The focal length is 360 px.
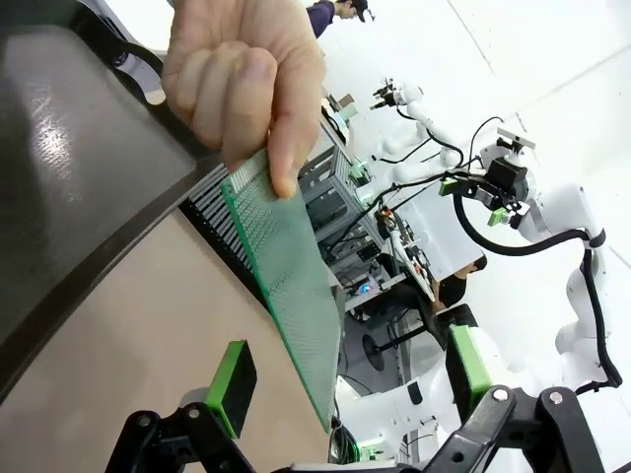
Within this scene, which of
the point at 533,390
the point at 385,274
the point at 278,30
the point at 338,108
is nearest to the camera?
the point at 278,30

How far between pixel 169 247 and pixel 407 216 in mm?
2300

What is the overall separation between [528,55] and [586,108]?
1.062 meters

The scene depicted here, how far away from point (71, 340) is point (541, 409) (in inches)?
12.77

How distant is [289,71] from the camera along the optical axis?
0.513ft

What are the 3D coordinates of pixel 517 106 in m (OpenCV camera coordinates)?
(2.410, -1.613, 3.598)

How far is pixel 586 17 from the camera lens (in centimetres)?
282.3

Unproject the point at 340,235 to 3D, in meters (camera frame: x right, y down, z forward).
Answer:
(0.174, -0.047, 2.478)

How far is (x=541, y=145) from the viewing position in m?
3.750

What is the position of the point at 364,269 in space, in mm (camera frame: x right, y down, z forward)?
(380, 216, 2764)

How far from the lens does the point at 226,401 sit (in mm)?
106

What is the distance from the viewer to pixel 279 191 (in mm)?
164

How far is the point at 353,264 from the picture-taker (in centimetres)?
265.2

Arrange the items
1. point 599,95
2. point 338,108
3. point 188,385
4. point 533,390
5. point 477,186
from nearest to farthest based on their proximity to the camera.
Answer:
1. point 188,385
2. point 477,186
3. point 533,390
4. point 338,108
5. point 599,95

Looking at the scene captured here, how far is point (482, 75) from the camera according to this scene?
3.502 metres

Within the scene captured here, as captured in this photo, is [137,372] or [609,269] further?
[609,269]

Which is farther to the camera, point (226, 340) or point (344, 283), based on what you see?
point (344, 283)

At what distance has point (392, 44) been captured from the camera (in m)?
3.468

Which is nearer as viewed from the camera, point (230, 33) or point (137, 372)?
point (230, 33)

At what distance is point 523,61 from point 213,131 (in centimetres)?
451.5

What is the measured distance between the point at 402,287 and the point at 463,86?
243.9cm

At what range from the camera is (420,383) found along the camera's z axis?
0.725 meters

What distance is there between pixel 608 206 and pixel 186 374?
469.3cm
